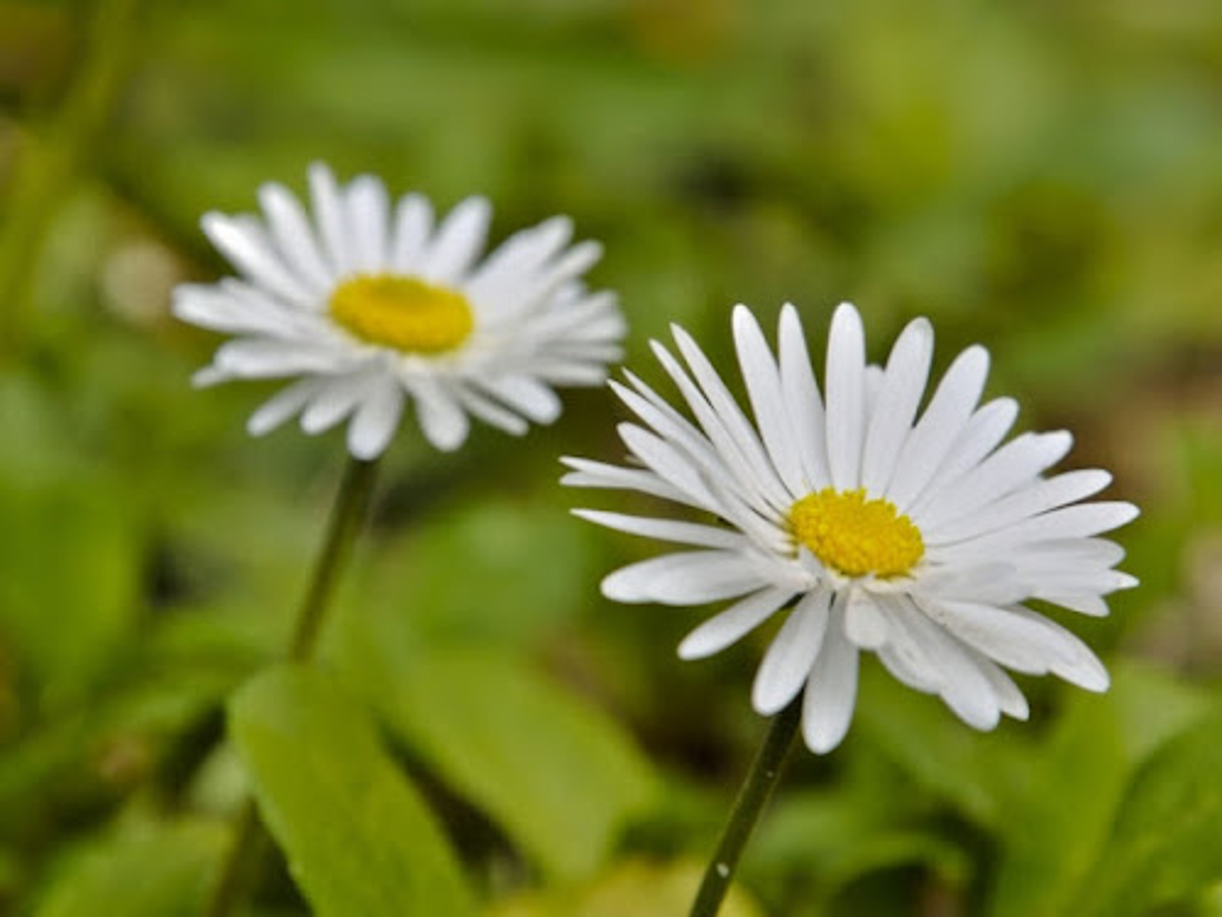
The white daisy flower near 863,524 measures 2.2 cm across.
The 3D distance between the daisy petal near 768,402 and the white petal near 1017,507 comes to 1.1 cm.
